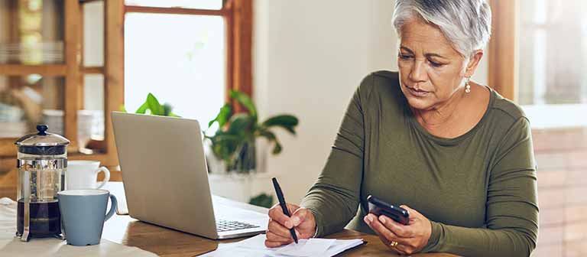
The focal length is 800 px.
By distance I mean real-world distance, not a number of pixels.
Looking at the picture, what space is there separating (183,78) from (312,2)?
29.4 inches

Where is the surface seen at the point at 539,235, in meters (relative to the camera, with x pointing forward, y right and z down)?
(3.50, 1.07, 0.47)

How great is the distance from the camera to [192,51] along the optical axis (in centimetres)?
399

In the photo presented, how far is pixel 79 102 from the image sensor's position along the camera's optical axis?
10.6 ft

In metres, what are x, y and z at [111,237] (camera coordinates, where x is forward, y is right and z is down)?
(1.72, -0.39, 0.23)

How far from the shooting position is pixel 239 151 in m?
3.92

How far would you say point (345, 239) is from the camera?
1.79 meters

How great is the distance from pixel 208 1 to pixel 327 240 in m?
2.53

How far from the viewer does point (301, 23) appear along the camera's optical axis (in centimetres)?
399

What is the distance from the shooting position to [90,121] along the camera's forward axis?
3.29 m

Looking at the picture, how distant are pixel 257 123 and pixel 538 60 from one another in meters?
1.33

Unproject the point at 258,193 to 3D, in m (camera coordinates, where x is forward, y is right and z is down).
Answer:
(3.97, -0.17, 0.32)

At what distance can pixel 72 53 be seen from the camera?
319cm

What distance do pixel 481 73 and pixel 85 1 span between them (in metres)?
1.72

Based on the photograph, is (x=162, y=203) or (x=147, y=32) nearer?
(x=162, y=203)

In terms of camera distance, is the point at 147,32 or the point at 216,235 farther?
the point at 147,32

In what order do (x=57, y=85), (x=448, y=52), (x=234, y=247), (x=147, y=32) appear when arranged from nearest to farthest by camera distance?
(x=234, y=247) → (x=448, y=52) → (x=57, y=85) → (x=147, y=32)

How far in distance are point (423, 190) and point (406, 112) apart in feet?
0.75

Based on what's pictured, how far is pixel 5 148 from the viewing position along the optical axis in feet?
10.1

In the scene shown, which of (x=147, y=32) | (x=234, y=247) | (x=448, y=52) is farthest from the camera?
(x=147, y=32)

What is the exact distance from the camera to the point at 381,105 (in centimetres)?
218

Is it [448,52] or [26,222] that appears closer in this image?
[26,222]

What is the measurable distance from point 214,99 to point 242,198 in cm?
52
